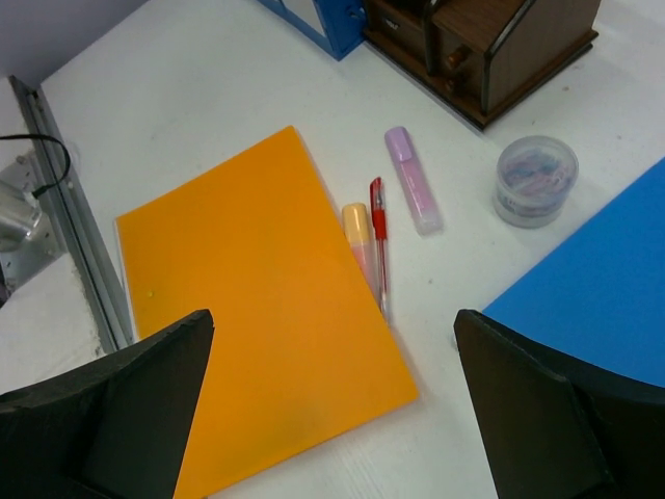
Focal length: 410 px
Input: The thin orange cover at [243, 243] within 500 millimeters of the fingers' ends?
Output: yes
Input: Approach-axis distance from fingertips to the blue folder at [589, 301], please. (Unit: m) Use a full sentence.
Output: The approach depth from the fingertips to the blue folder at [589, 301] is about 0.096 meters.
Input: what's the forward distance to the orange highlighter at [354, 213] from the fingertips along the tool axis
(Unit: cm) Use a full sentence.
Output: Projected onto the approach axis, the distance from the fingertips to the orange highlighter at [354, 213] comes to 20.2 centimeters.
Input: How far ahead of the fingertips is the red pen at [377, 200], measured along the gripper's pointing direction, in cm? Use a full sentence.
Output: The remaining forward travel before the fingers are even with the red pen at [377, 200] is 21.8 centimeters.
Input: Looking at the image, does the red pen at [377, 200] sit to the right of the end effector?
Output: yes
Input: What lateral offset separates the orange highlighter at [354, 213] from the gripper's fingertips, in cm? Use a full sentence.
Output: The arm's lateral step to align the jaws with the orange highlighter at [354, 213] is 2.0 centimeters right.
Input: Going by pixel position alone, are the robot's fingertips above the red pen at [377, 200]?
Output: No.
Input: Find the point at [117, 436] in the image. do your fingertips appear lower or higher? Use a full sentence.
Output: In the image, the fingertips appear higher than the point at [117, 436].
